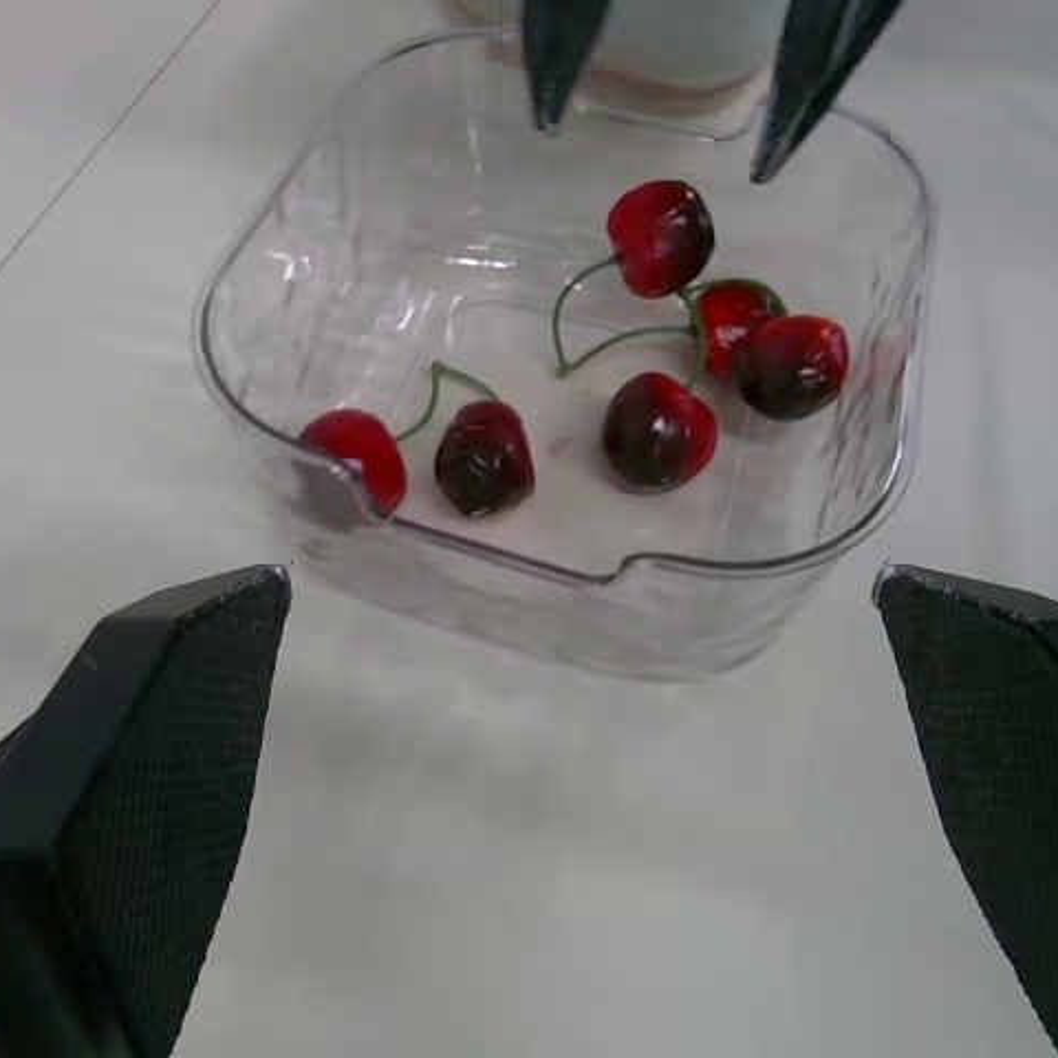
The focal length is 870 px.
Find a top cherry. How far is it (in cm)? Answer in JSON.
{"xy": [662, 225], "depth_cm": 24.5}
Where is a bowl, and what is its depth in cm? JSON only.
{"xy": [422, 236], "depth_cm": 29.1}
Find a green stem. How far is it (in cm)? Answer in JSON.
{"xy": [441, 373], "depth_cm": 26.9}
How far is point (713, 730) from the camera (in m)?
0.21
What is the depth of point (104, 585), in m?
0.23
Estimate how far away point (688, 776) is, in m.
0.21
